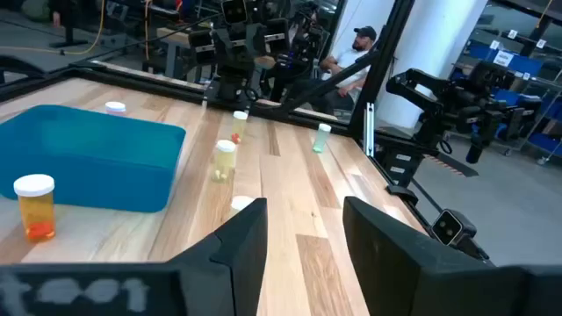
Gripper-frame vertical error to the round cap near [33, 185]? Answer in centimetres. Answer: 5.1cm down
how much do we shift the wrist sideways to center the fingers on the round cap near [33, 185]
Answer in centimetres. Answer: 23.2cm to the left
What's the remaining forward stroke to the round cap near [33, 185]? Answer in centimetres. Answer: Approximately 12.9cm
